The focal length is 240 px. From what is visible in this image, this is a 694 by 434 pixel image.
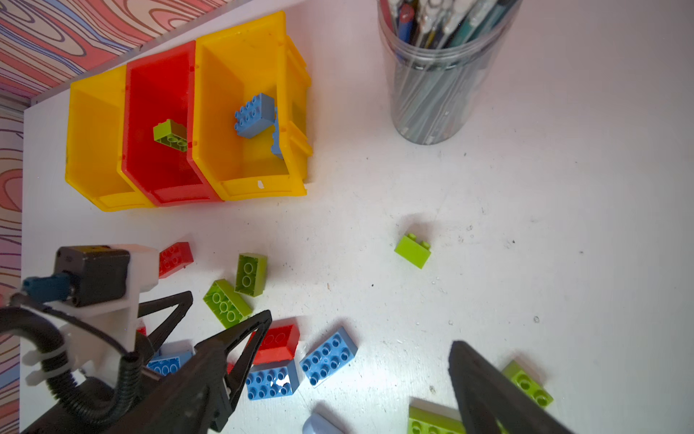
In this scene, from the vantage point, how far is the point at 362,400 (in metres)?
0.285

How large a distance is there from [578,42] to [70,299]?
0.468 metres

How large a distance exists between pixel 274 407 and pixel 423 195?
0.316m

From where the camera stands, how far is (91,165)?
0.387 metres

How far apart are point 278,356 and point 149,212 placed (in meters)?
0.318

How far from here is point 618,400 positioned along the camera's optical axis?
217 mm

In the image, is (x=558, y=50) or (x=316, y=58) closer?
(x=558, y=50)

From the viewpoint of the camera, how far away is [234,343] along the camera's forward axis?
20.3cm

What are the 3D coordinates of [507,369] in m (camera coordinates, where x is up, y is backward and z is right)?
(-0.141, -0.239, 0.172)

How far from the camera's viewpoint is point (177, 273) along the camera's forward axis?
15.06 inches

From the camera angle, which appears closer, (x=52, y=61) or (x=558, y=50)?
(x=558, y=50)

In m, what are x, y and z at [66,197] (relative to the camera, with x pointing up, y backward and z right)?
(0.036, -0.486, -0.531)

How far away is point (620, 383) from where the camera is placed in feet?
0.712

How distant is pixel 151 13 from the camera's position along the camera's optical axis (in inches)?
16.52

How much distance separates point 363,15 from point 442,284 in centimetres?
32.9

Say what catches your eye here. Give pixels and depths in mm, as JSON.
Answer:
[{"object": "blue studded brick", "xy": [253, 114], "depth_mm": 299}, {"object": "red plastic bin", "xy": [150, 177], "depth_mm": 346}, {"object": "adjoining yellow bin", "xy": [221, 113], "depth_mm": 316}]

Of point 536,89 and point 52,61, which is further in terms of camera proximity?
point 52,61

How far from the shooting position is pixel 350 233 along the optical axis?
0.991 feet
